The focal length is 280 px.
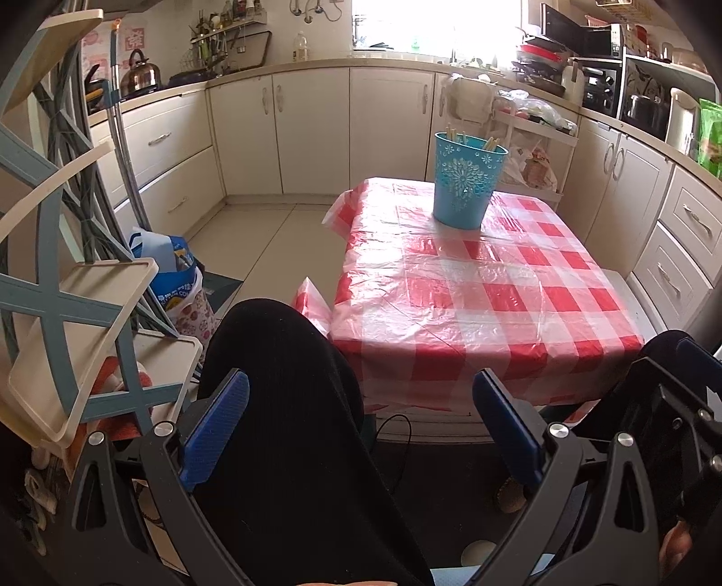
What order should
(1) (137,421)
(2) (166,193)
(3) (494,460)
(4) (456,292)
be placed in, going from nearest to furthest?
1. (1) (137,421)
2. (4) (456,292)
3. (3) (494,460)
4. (2) (166,193)

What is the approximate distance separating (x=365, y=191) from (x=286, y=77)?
932 millimetres

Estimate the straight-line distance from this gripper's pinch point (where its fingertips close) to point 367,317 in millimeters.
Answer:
181

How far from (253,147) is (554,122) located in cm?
140.2

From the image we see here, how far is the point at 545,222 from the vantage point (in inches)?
20.92

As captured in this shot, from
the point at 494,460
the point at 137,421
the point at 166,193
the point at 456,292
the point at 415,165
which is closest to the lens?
the point at 137,421

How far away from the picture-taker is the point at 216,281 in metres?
1.00

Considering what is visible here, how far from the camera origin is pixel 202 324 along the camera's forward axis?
0.67m

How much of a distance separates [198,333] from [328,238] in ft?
2.41

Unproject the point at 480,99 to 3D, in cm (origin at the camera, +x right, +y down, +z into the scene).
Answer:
(47.9, -76.5, 82.5)

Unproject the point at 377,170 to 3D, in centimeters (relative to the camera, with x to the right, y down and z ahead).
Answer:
(9.0, -60.3, 127.3)

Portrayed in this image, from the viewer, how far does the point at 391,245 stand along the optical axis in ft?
1.40

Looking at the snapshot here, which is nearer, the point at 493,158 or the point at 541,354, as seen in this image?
the point at 541,354

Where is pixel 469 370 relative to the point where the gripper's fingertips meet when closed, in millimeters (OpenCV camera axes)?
(124, 52, 155)

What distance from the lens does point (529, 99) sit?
2.330 feet

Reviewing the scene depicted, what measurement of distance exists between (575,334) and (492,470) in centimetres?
44.2

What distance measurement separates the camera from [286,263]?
1.10 m

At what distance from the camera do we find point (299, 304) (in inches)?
14.92

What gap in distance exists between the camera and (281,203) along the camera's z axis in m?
1.46

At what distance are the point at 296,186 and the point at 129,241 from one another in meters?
1.00

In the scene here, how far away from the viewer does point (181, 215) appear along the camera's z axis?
1.10m

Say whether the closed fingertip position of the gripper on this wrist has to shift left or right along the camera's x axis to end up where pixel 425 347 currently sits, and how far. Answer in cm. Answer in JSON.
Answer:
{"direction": "right", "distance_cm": 7.0}

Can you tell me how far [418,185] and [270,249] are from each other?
0.77m

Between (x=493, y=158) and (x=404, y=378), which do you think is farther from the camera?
(x=493, y=158)

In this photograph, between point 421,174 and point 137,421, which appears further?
point 421,174

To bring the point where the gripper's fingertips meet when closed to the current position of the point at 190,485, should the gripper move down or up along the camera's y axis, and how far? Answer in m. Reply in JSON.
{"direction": "down", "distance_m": 0.017}

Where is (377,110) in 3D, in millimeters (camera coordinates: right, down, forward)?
(85, -825, 1059)
